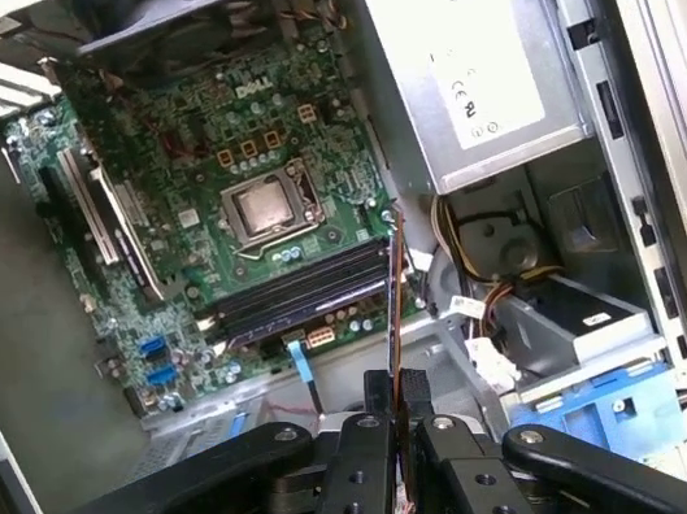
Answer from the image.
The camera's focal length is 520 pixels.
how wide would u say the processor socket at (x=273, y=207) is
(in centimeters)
6.7 centimeters
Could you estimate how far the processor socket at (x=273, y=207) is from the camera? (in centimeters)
37.8 centimeters
